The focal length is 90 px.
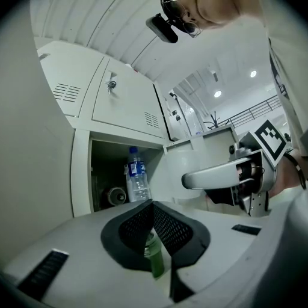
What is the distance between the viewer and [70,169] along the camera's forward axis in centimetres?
12.5

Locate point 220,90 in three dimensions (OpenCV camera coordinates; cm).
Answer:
(372.4, -362.6, 382.7)

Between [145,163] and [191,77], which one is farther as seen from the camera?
[191,77]

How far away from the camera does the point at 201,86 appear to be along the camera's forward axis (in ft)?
12.222

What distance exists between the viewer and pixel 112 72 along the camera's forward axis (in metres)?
0.271

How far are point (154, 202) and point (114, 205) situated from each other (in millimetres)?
346

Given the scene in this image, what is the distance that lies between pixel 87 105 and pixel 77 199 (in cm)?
21.0

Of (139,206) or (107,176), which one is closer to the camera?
(139,206)

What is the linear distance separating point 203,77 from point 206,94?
3.776 feet

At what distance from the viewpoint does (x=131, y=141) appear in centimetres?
25.6

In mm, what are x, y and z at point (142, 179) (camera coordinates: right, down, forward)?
(-42, 94, 316)

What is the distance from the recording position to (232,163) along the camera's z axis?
97 mm

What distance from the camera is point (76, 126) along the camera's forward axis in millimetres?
151

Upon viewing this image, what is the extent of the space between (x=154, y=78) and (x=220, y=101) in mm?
5763

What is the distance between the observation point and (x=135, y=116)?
28.5cm

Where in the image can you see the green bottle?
[155, 255]

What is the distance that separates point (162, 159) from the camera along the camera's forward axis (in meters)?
0.363

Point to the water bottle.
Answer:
(137, 175)
